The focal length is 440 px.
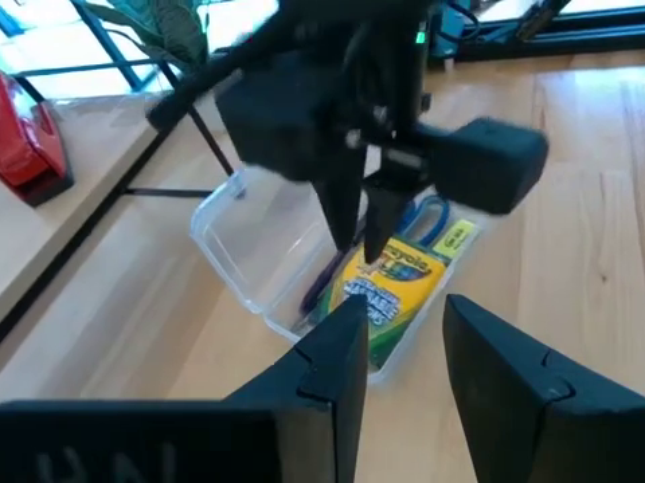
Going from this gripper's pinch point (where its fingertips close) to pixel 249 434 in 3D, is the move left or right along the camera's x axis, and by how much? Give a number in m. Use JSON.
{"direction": "left", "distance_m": 0.027}

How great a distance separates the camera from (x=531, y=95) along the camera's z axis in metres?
0.52

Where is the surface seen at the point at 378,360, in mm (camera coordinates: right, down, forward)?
(45, 94, 340)

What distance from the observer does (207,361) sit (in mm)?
408

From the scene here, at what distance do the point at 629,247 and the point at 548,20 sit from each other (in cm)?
34.2

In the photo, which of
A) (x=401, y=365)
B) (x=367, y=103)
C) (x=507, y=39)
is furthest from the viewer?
(x=507, y=39)

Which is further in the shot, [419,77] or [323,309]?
[323,309]

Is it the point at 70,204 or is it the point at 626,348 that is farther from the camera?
the point at 70,204

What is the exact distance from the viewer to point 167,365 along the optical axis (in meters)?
0.42

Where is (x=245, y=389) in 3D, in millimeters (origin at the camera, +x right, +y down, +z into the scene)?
(-11, 22, 65)

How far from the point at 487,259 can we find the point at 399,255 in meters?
0.08

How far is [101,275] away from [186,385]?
210 mm

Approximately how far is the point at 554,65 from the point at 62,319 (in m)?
0.67

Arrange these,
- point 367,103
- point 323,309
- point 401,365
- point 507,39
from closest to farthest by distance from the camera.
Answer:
point 367,103
point 401,365
point 323,309
point 507,39

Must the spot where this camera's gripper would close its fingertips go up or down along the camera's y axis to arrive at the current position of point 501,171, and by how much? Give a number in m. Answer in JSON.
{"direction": "up", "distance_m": 0.051}

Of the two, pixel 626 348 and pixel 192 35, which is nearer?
pixel 626 348

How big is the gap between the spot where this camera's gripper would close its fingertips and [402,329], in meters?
0.25

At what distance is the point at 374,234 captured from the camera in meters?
0.27

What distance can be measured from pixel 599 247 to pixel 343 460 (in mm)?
372

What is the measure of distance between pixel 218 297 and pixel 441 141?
12.57 inches

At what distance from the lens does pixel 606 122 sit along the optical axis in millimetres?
450

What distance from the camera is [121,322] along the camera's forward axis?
47.1 centimetres

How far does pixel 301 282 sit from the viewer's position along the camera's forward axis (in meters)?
0.43

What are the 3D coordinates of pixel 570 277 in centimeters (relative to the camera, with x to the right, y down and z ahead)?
(21.0, 3.0, 34.8)

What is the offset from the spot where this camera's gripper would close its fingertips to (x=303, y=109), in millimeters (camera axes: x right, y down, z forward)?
(-28, -72, 65)

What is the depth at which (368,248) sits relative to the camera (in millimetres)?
278

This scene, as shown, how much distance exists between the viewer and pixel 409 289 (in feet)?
1.17
